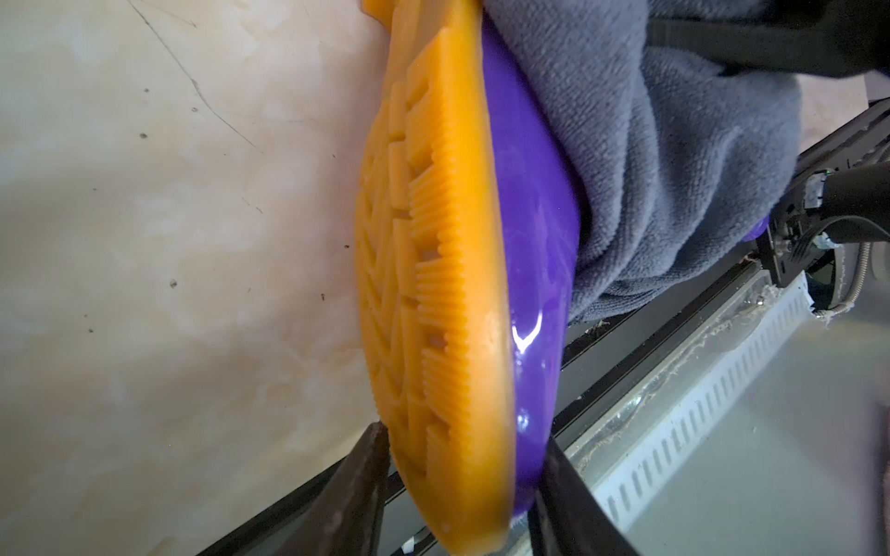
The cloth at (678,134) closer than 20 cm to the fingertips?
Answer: Yes.
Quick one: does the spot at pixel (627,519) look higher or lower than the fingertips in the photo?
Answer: Lower.
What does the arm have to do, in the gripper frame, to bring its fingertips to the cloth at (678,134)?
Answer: 6.8 cm to the right, 8.0 cm up, 3.6 cm forward.
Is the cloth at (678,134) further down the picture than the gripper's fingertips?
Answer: No.
